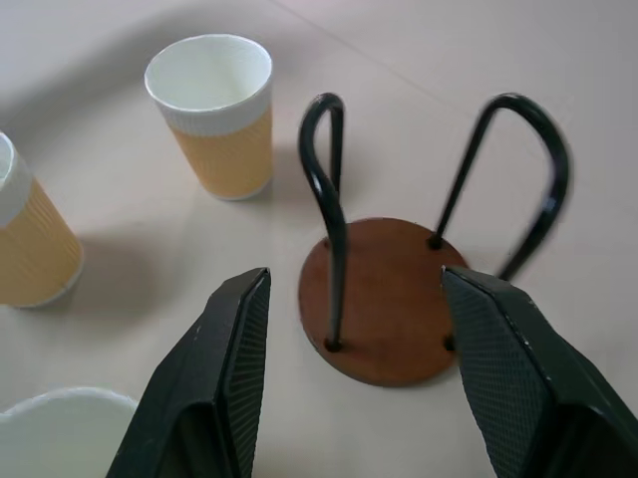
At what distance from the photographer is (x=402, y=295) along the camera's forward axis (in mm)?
231

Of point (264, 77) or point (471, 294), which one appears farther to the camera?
point (264, 77)

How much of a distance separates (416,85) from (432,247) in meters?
0.177

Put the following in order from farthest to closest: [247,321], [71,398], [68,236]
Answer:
[68,236] → [71,398] → [247,321]

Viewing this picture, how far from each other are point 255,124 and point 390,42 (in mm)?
228

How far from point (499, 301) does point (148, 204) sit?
0.844 ft

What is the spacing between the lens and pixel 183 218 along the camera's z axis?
272 millimetres

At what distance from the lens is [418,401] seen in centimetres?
20.6

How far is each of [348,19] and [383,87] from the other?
11.6 centimetres

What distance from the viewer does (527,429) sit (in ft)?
0.211

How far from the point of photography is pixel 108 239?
26.2 cm

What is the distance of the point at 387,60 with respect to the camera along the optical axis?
371 mm

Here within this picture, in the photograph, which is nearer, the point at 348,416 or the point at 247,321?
the point at 247,321

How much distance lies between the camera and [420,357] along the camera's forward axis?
21.2 cm

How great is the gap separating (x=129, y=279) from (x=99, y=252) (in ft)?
0.104

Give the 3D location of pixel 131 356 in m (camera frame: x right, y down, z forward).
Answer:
(-0.104, 0.066, 0.221)

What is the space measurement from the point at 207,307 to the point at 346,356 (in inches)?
5.88

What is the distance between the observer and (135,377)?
0.703 ft

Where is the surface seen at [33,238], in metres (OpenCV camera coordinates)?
(-0.145, 0.000, 0.200)

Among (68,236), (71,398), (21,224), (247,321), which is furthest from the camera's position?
(68,236)

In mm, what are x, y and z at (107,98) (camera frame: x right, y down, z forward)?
(-181, -123, 340)

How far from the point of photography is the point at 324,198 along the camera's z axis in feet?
0.409

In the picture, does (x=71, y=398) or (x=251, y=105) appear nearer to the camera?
(x=71, y=398)
